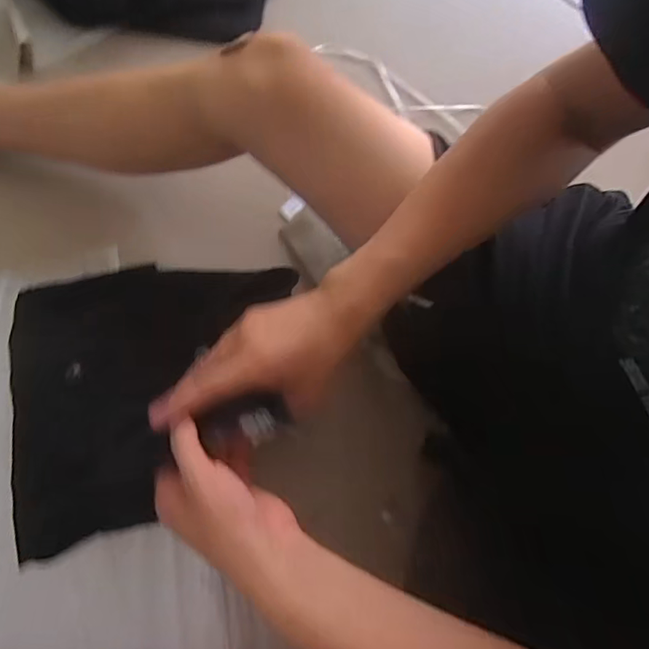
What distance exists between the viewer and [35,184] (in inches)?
22.17

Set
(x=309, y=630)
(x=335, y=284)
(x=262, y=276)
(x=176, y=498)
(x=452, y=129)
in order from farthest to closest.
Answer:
(x=452, y=129)
(x=262, y=276)
(x=335, y=284)
(x=176, y=498)
(x=309, y=630)

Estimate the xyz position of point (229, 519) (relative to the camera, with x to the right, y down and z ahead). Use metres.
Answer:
(-0.074, 0.135, 0.373)

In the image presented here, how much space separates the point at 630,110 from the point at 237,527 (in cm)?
42.0

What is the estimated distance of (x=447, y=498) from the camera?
1.720 ft

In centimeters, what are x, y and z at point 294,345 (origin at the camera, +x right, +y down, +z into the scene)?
(-3.1, 1.3, 42.6)

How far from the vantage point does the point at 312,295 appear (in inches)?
17.30

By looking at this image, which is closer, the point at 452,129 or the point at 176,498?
the point at 176,498

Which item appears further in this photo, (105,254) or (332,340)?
(105,254)

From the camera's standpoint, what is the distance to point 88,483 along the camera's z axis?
43.7 centimetres

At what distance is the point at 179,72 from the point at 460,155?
29.2 centimetres

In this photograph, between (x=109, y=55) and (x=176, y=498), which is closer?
(x=176, y=498)

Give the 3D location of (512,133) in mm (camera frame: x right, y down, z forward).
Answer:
(144, -155, 393)

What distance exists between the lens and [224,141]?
0.493m

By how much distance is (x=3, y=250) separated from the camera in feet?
1.860

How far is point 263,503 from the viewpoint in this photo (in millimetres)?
398

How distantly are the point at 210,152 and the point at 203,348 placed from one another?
0.219 meters

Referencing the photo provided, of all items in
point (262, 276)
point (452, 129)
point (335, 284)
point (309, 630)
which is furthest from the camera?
point (452, 129)

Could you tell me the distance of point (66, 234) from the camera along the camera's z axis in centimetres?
58.0

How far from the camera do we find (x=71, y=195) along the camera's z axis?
57.3 centimetres

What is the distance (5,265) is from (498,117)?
1.912 ft

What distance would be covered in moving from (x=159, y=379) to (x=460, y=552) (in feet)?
1.043

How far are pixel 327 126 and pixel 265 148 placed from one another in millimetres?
66
